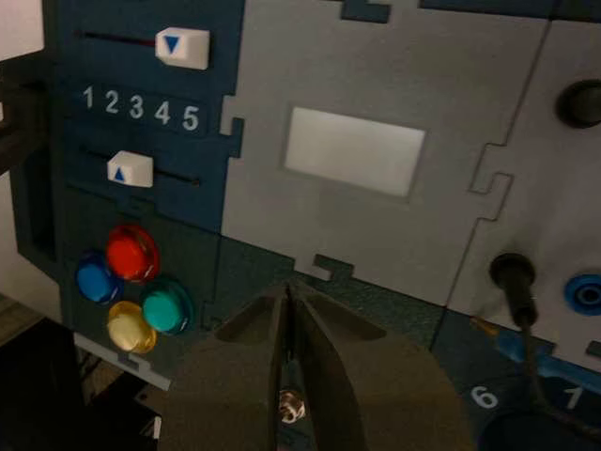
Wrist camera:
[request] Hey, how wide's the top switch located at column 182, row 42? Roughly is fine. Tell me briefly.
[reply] The top switch located at column 182, row 42: about 13 millimetres.
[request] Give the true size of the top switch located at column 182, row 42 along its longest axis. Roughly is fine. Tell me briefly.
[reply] I make the top switch located at column 182, row 42 about 20 millimetres.
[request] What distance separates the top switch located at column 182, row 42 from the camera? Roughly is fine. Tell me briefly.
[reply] I'd say 150 millimetres.
